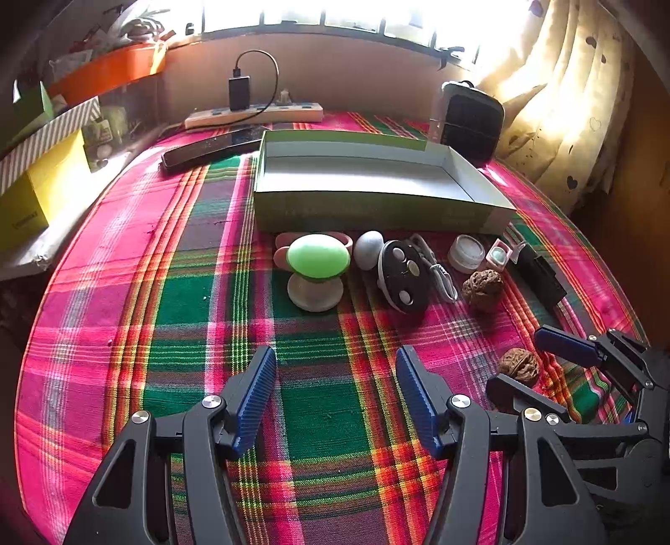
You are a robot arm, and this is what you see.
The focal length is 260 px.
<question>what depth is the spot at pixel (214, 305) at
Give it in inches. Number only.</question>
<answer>5.6</answer>
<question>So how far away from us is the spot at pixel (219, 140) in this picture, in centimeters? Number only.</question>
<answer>28.9</answer>
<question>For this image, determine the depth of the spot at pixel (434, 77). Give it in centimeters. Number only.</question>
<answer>46.0</answer>
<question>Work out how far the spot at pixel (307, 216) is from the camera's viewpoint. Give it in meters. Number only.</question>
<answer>0.178</answer>
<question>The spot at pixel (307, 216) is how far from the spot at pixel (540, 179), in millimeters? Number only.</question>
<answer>839</answer>
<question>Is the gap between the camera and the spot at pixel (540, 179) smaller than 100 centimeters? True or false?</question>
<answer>True.</answer>
